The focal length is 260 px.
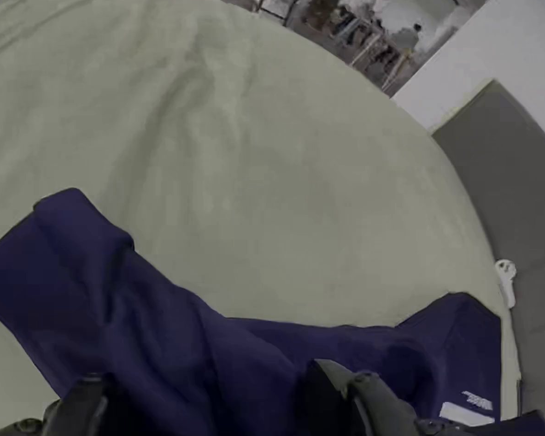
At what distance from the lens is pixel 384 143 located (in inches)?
15.56

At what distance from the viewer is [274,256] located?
156 mm

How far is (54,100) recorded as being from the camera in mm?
130

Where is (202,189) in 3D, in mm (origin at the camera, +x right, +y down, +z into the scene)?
(-42, -18, 156)

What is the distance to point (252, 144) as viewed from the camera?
20.4 centimetres

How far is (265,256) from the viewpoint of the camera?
15.3 centimetres

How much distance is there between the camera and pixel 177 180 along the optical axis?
150 millimetres

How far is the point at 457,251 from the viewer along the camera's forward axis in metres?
0.358

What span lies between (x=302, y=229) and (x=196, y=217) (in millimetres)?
75

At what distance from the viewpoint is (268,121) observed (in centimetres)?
23.8

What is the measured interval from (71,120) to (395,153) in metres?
0.424

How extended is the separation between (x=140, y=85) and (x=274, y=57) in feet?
0.847

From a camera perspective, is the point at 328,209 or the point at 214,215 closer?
the point at 214,215

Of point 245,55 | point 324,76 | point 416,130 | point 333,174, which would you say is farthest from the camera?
point 416,130

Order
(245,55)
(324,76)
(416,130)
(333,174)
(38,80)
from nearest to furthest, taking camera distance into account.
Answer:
1. (38,80)
2. (333,174)
3. (245,55)
4. (324,76)
5. (416,130)

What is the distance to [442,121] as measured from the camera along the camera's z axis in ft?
3.008

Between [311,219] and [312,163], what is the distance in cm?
6.6

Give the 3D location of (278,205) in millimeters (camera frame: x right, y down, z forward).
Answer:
(4, -9, 182)

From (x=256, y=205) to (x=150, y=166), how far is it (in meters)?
0.072

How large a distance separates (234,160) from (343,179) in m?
0.118

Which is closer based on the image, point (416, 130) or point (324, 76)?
point (324, 76)

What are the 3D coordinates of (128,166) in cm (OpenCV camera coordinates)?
(-8.2, -3.2, 13.6)

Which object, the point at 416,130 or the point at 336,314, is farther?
the point at 416,130
